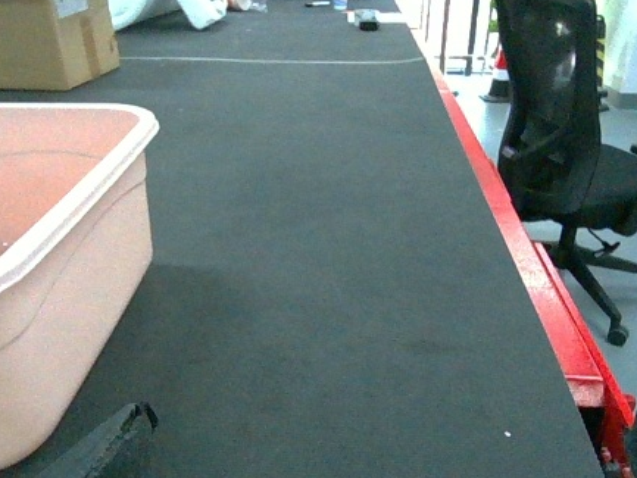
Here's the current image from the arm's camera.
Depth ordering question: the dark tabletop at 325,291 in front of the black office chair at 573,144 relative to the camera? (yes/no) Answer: yes
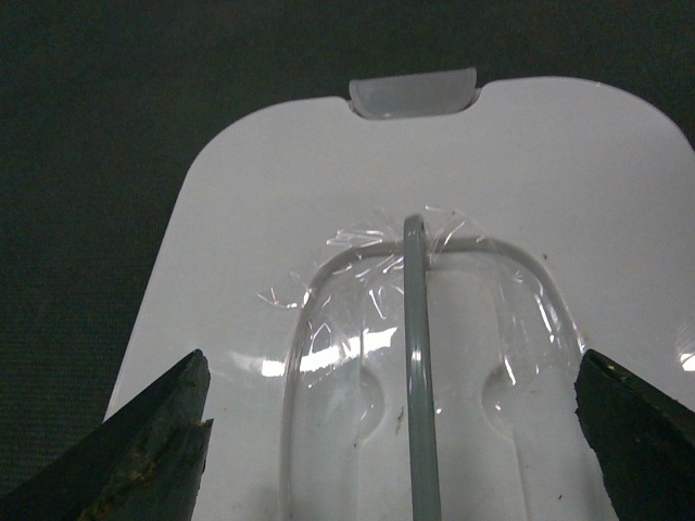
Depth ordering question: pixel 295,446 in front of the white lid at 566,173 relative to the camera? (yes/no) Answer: yes
